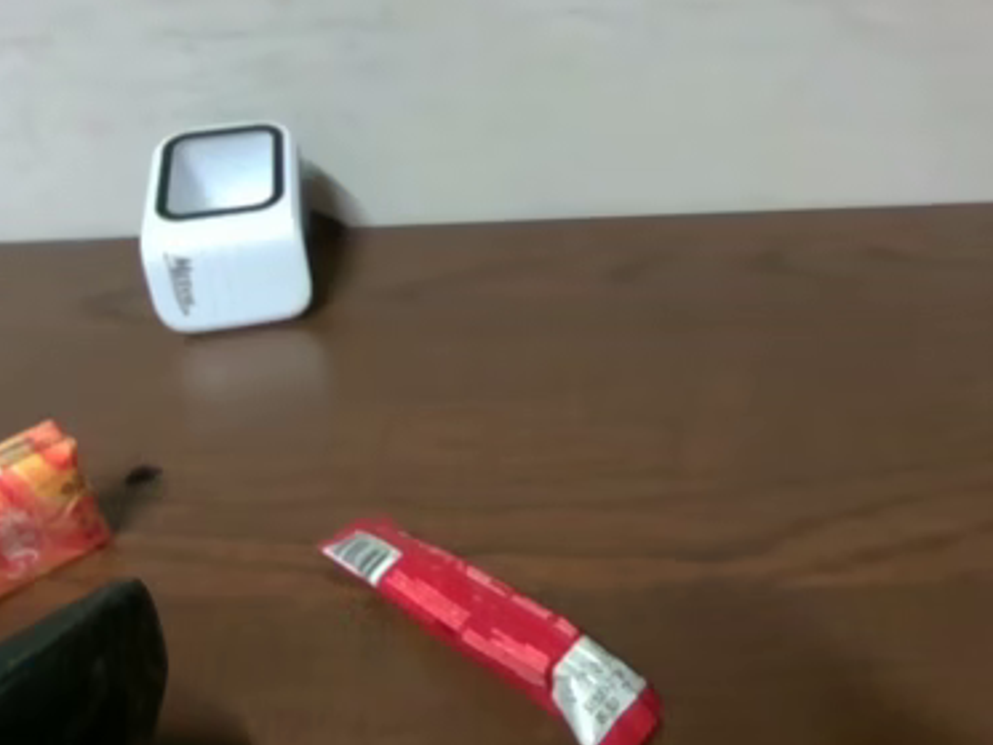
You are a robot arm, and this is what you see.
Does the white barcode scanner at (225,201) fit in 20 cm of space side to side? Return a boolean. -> True
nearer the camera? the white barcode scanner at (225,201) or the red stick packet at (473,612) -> The red stick packet
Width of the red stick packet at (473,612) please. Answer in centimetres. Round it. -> Roughly 2 cm
